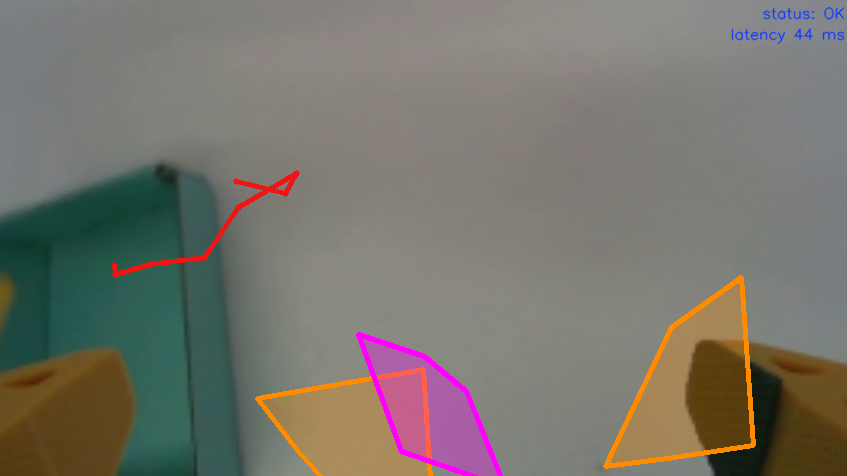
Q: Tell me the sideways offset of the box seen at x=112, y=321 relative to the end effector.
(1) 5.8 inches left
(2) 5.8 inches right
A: 1
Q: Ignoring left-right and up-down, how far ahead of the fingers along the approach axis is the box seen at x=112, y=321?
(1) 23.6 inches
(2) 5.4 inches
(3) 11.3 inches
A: 2
